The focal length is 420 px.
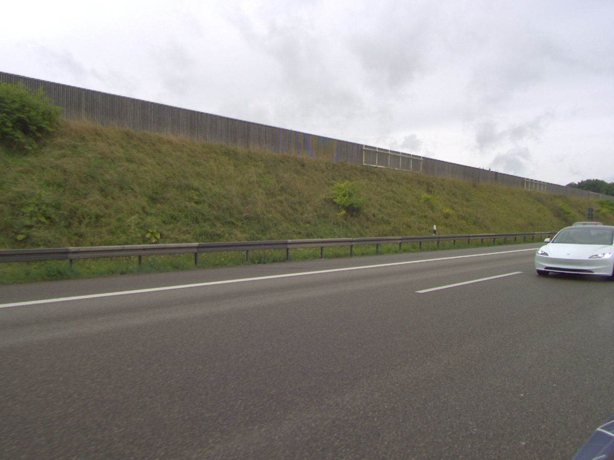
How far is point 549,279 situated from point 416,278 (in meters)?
3.51

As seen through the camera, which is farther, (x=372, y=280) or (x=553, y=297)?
(x=372, y=280)

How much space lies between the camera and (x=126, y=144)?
70.0 ft

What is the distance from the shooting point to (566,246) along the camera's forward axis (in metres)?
12.6

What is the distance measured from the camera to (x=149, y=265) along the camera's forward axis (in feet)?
42.2

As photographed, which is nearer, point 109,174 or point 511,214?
point 109,174

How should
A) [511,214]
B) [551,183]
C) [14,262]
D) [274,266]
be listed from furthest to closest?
1. [551,183]
2. [511,214]
3. [274,266]
4. [14,262]

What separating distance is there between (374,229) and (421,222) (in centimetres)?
669

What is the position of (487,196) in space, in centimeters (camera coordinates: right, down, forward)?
(2044, -368, 5002)

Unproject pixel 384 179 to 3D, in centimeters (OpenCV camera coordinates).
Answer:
(677, -431, 3779)

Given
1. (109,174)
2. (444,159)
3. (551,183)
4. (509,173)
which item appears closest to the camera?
(109,174)

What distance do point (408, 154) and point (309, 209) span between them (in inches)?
904

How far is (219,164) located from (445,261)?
14.4m

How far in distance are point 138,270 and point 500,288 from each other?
946 centimetres

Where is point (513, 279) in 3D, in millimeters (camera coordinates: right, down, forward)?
(5269, 1223, 11378)

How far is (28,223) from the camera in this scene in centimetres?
1343

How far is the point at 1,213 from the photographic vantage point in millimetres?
13628

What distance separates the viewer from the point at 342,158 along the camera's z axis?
37928 mm

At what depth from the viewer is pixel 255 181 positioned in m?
24.9

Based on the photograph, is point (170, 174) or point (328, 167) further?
point (328, 167)

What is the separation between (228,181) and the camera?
23.4 metres

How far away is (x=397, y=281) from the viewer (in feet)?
35.1

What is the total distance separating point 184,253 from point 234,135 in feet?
54.3
